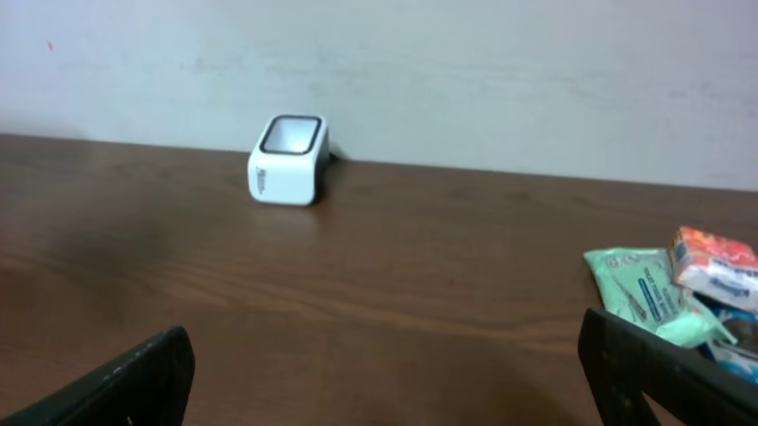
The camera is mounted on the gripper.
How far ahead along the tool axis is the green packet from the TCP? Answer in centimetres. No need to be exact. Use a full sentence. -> Along the gripper's pointing direction, the green packet lies ahead of the fingertips by 20 cm.
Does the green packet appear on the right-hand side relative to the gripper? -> Yes.
